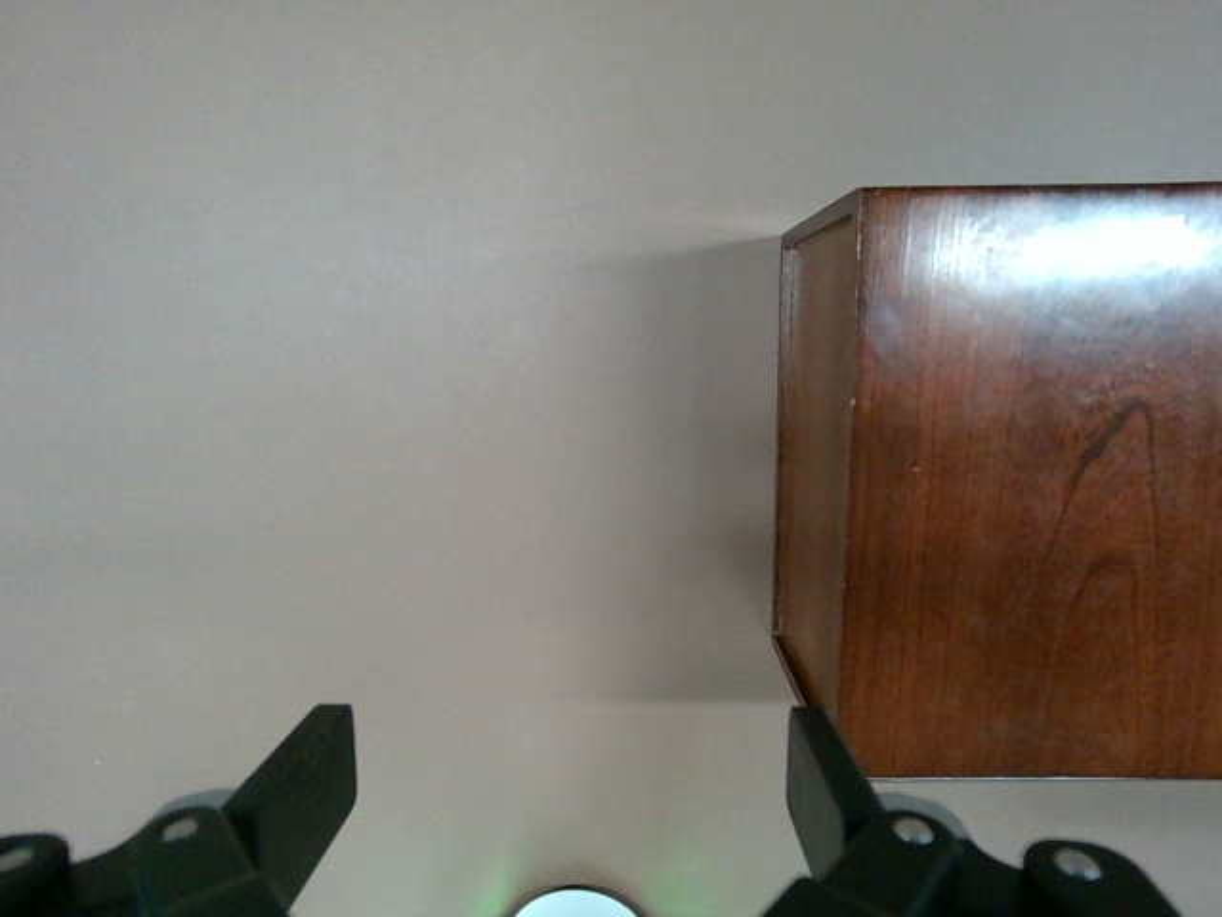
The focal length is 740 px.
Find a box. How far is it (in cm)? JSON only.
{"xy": [1012, 478], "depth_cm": 41.0}
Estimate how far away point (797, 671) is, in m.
0.559
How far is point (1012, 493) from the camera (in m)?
0.412
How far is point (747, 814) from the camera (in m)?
0.681
